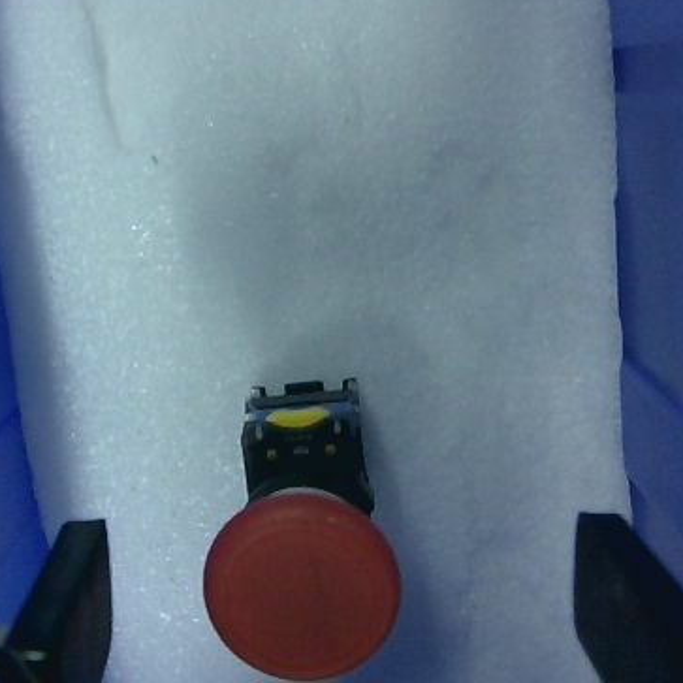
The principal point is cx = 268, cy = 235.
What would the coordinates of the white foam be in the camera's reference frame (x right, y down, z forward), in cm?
[0.7, -3.0, 23.0]
